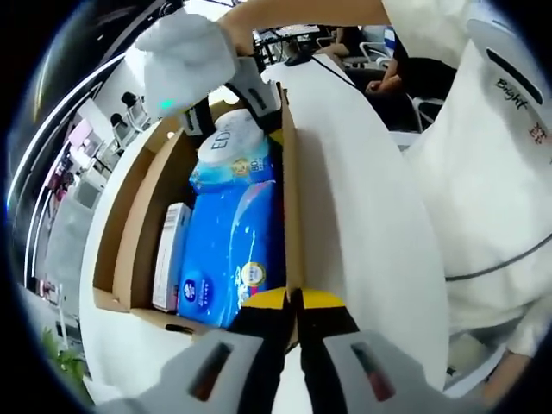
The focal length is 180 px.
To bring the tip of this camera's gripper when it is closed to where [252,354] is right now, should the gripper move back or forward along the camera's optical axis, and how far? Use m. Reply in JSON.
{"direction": "back", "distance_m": 0.077}

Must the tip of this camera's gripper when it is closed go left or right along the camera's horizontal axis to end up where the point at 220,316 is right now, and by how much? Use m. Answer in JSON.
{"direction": "left", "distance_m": 0.049}

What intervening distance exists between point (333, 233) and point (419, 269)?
0.103 meters

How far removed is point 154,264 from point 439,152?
1.261 feet

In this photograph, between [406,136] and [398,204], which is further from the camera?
[406,136]

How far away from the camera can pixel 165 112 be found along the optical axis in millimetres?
89

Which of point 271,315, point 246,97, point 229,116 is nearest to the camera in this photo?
point 271,315

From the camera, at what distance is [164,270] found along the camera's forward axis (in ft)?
0.466

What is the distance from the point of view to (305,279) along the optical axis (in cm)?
17.2

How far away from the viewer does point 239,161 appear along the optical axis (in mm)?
164

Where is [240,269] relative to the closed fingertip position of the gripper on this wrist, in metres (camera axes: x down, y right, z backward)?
(-0.005, -0.034, -0.006)

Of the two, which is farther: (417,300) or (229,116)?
(229,116)

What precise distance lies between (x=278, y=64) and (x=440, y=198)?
692 mm

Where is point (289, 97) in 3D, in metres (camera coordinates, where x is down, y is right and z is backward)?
(-0.252, 0.003, -0.351)

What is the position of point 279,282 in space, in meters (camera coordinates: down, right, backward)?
(0.057, -0.006, -0.135)

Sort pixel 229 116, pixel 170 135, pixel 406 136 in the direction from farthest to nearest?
pixel 406 136 → pixel 170 135 → pixel 229 116

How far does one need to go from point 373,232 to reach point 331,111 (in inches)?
9.04

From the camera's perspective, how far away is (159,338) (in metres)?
0.168

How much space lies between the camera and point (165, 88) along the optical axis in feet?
0.246

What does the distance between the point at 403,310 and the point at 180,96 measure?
248mm

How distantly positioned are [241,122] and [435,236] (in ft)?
0.852

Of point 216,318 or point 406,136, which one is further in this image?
point 406,136

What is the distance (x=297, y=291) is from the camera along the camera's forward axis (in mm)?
100

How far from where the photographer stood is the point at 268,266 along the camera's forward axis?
13.3 centimetres

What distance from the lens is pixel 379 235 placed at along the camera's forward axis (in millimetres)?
172

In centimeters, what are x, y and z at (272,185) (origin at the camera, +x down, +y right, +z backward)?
(-2.3, -1.4, -16.8)

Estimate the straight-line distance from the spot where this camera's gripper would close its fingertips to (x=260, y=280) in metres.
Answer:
0.018
